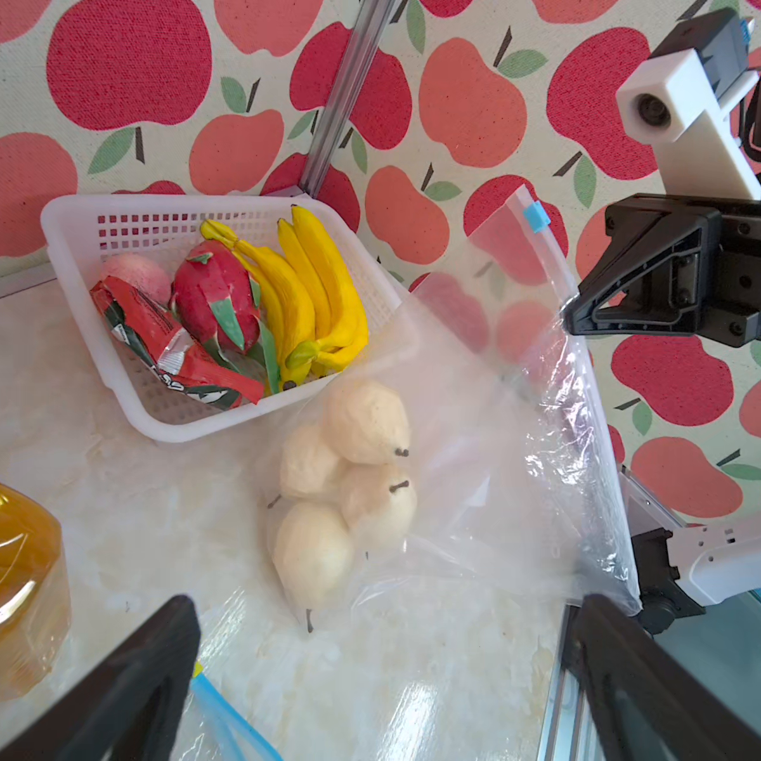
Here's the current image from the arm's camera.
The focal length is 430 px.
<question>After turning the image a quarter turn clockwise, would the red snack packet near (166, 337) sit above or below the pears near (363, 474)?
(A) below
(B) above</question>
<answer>B</answer>
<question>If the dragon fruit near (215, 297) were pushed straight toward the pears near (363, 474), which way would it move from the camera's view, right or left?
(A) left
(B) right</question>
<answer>B</answer>
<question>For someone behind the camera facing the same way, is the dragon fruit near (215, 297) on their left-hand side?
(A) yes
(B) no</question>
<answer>A</answer>
